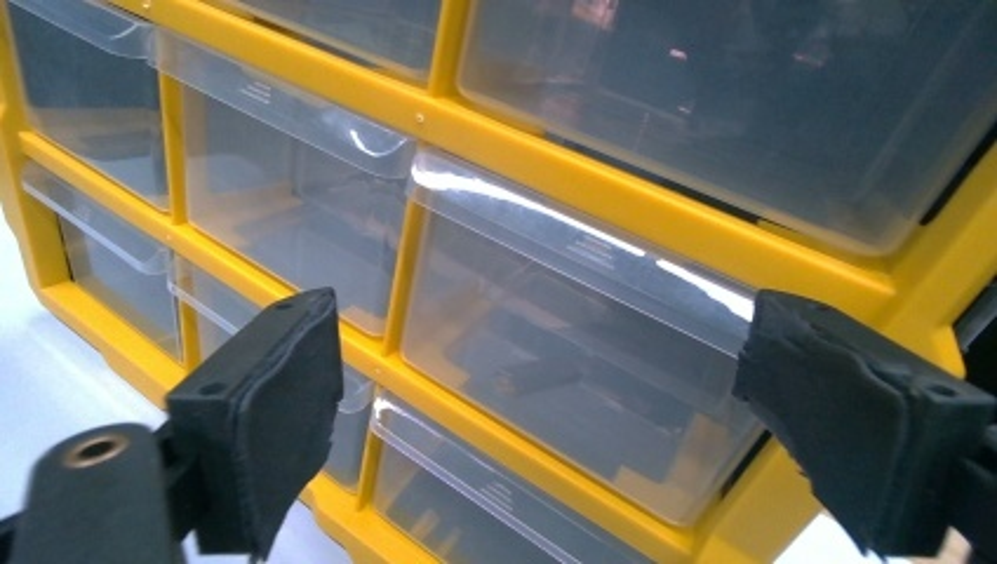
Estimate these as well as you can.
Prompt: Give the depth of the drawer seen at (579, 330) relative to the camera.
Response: approximately 14.6 cm

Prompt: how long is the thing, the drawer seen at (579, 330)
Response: approximately 10.9 cm

